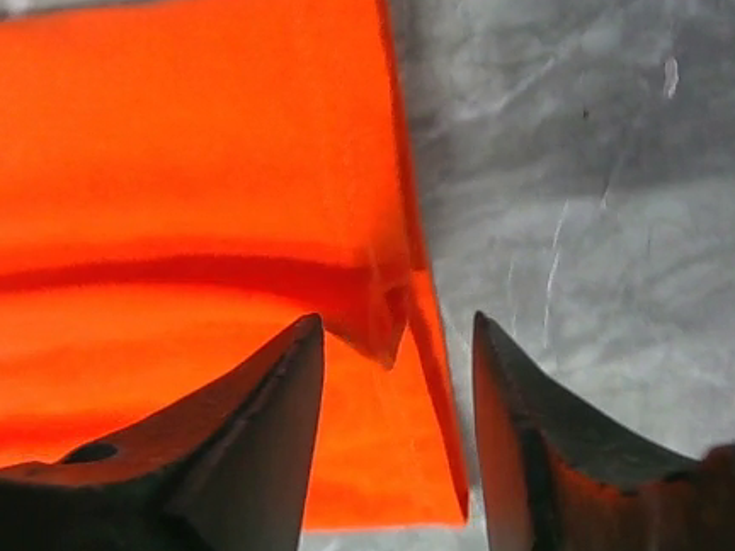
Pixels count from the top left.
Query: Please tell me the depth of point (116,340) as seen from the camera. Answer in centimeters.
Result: 20.8 centimeters.
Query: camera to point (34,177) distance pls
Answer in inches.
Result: 7.0 inches.
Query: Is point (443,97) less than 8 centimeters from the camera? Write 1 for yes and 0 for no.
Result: 0
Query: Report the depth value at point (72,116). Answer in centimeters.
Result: 16.8 centimeters.
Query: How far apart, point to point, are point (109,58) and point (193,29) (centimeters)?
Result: 2.2 centimeters.
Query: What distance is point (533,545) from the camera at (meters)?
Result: 0.070 meters.
